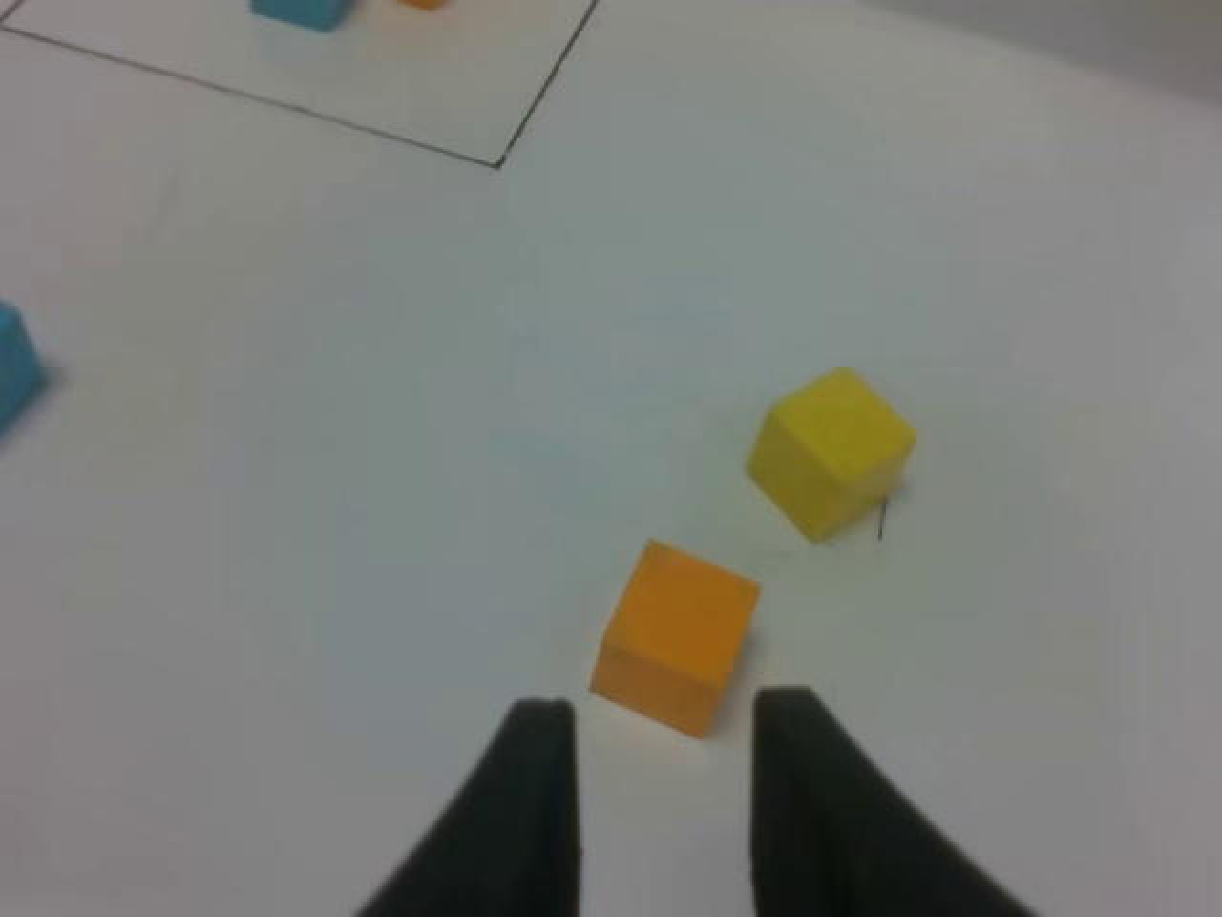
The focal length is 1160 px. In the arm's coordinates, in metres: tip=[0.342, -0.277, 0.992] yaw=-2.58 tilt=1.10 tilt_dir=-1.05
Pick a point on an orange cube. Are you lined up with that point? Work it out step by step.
Orange cube: at (678, 637)
Where the gripper would land if it went straight down: below the image
Gap right in the image ≈ 0.044 m
Gap up in the image ≈ 0.135 m
Image right, in the arm's axes = (cos(yaw), sin(yaw)) = (cos(-2.58), sin(-2.58)) = (-0.846, -0.533)
Image up, in the arm's axes = (-sin(yaw), cos(yaw)) = (0.533, -0.846)
Move = gap right · image right + gap up · image up = 0.044 · (-0.846, -0.533) + 0.135 · (0.533, -0.846) = (0.035, -0.138) m
New position = tip + move = (0.342, -0.277) + (0.035, -0.138) = (0.377, -0.415) m
Distance to move = √(0.035² + (-0.138)²) = 0.142 m
Lined up (within 0.02 m)? 0.142 ≥ 0.02, so no
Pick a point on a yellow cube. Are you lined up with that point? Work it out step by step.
Yellow cube: at (831, 453)
Where the gripper would land if it went straight down: below the image
Gap right in the image ≈ 0.102 m
Gap up in the image ≈ 0.210 m
Image right, in the arm's axes = (cos(yaw), sin(yaw)) = (cos(-2.58), sin(-2.58)) = (-0.846, -0.533)
Image up, in the arm's axes = (-sin(yaw), cos(yaw)) = (0.533, -0.846)
Move = gap right · image right + gap up · image up = 0.102 · (-0.846, -0.533) + 0.210 · (0.533, -0.846) = (0.026, -0.232) m
New position = tip + move = (0.342, -0.277) + (0.026, -0.232) = (0.368, -0.509) m
Distance to move = √(0.026² + (-0.232)²) = 0.233 m
Lined up (within 0.02 m)? 0.233 ≥ 0.02, so no
